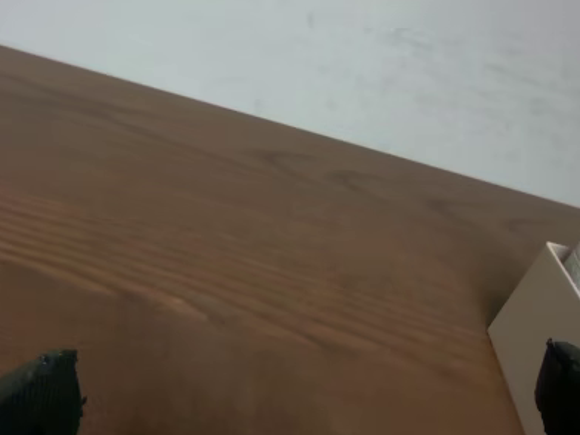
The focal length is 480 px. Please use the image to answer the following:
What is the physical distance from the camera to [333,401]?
294 mm

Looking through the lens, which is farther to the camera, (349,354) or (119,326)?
(349,354)

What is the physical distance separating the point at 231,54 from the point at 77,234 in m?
0.313

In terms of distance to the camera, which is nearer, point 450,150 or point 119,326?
point 119,326

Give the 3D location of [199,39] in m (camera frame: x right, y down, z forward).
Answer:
(-0.108, -0.212, 0.566)

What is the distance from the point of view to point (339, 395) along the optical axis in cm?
29.8

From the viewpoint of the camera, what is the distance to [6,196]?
1.210 feet

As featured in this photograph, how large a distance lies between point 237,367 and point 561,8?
507 millimetres

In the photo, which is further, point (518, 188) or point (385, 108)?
point (518, 188)

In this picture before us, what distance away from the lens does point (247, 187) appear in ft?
1.537

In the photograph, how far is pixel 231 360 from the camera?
0.299 meters

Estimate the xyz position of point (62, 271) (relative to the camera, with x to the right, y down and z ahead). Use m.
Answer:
(-0.151, 0.036, 0.323)

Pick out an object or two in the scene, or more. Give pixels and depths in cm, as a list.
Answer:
- white wall (341, 22): 54.1 cm

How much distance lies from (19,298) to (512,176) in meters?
0.574

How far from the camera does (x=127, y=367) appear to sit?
0.277 m

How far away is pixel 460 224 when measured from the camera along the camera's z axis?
1.705ft

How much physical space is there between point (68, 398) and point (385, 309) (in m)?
0.307

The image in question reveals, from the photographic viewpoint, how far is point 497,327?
37.1 centimetres
